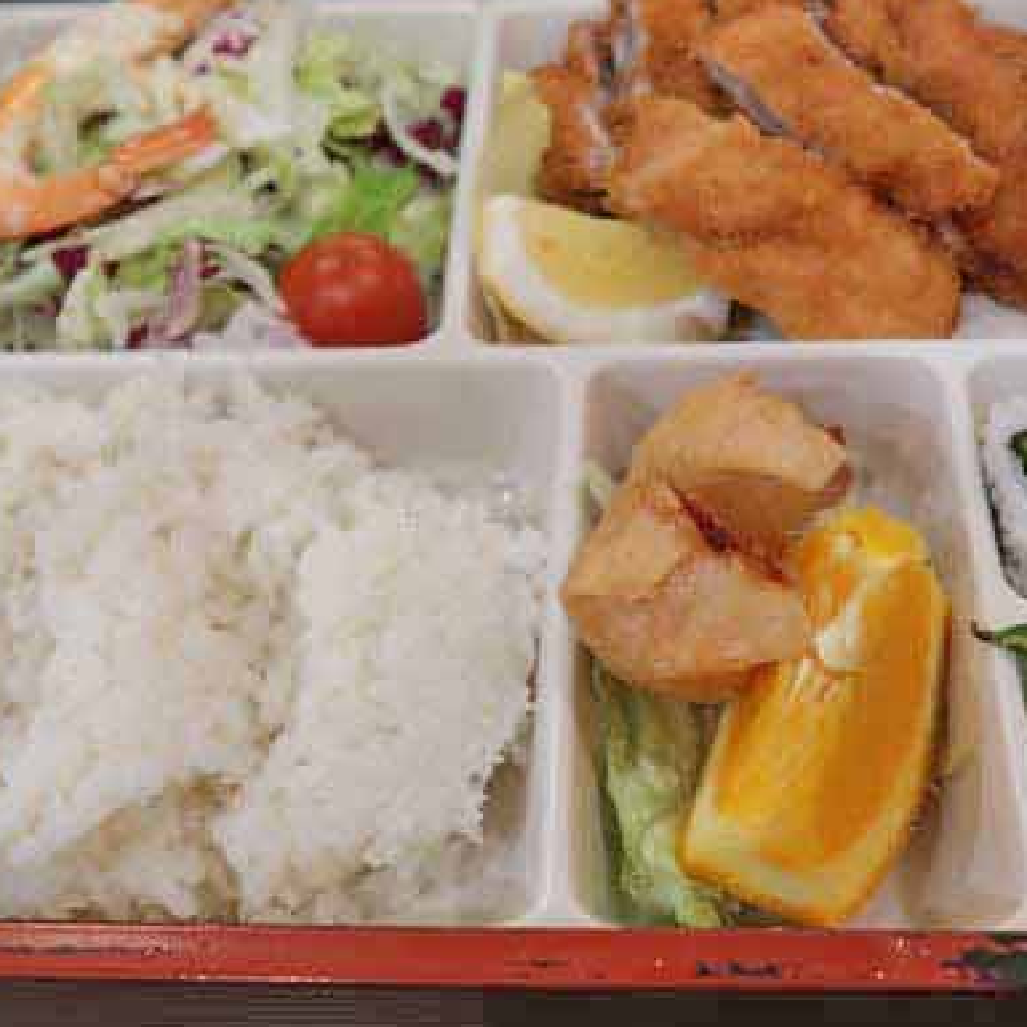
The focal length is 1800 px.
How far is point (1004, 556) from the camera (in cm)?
32.6
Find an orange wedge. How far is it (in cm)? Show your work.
Position in the image: (830, 732)
Opposite edges: (766, 908), (905, 524)
Span in the image = sqrt((905 - 766)^2 + (908 - 524)^2) = 408 px
Actual span: about 6.6 cm
Depth = focal length * actual span / span in the image = 1800 * 6.6 / 408 = 29.1 cm
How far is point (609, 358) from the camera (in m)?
0.355
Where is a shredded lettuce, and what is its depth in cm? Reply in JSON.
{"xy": [214, 198], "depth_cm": 40.4}
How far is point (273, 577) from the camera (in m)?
0.338
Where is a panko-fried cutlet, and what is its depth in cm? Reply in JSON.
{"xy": [966, 100], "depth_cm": 37.6}
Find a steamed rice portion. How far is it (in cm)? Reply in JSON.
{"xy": [132, 665], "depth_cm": 31.2}
